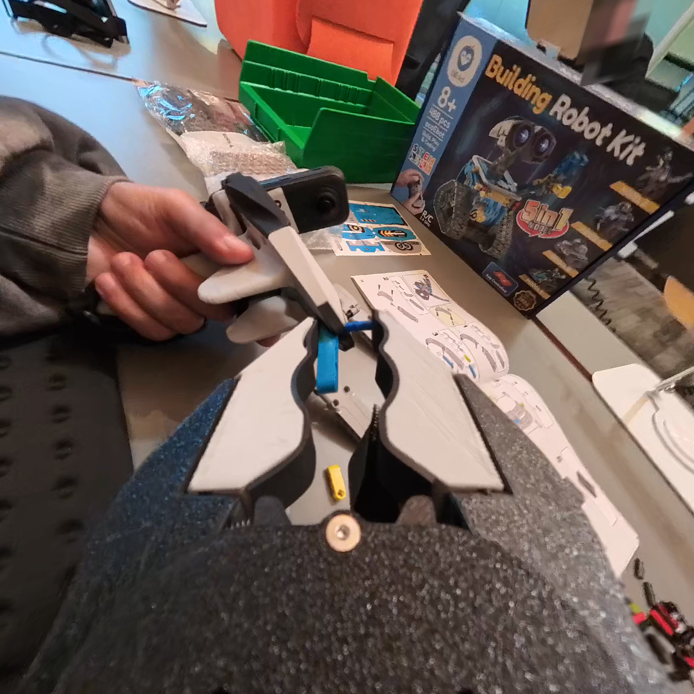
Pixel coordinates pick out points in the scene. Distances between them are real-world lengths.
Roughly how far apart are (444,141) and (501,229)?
152mm

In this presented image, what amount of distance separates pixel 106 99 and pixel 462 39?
479mm

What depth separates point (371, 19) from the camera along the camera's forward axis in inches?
20.46

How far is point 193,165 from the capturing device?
0.38 meters

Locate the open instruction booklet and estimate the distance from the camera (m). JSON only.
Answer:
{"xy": [469, 360], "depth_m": 0.312}

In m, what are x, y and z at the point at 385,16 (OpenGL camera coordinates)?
(0.070, 0.600, -0.529)

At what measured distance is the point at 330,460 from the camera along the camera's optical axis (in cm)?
22.2

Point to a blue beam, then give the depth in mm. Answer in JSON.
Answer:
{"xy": [327, 362], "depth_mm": 128}

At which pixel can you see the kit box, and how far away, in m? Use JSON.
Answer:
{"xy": [533, 180], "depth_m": 0.359}

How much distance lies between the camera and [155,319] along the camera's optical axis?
185 millimetres

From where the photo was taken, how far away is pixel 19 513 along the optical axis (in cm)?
13.8

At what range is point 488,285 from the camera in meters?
0.46

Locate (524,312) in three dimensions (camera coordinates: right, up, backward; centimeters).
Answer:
(26.5, 5.2, -43.5)

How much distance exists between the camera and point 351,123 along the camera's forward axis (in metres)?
0.40

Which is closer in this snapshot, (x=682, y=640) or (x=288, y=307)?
(x=288, y=307)

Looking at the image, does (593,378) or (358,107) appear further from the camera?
(358,107)

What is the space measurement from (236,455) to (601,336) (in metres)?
0.61

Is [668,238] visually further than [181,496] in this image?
Yes

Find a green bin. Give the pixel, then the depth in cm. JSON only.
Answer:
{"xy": [323, 116], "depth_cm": 37.5}

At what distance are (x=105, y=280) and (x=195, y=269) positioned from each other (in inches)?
1.88

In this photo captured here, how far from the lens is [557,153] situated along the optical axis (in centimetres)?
33.2
